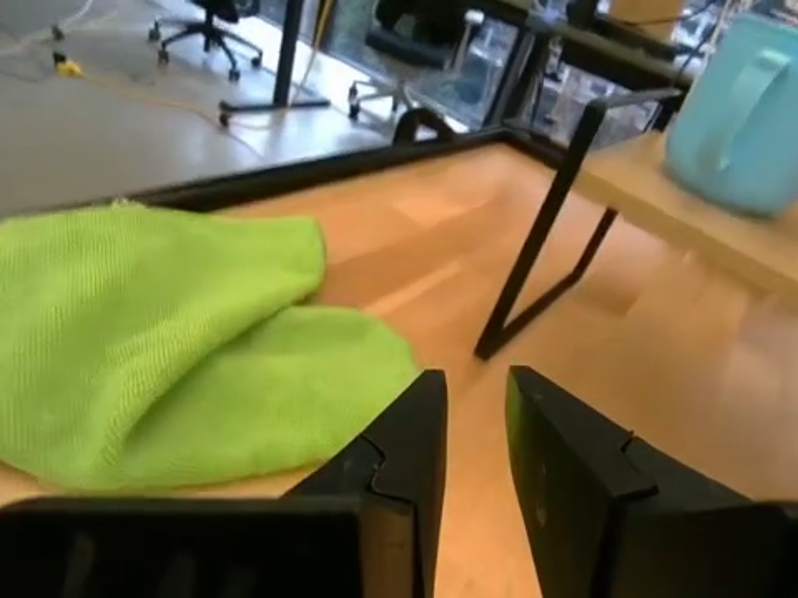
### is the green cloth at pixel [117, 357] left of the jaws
yes

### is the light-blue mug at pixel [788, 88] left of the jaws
no

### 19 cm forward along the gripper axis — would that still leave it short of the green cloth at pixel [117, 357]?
no

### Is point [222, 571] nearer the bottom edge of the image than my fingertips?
Yes.

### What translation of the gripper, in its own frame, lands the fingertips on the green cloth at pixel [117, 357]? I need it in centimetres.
Go 15.3 cm left, 5.6 cm down and 13.4 cm forward.

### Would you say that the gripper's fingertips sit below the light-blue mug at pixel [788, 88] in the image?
Yes.

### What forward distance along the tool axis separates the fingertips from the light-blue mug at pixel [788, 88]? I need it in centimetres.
Around 19.3 cm forward.

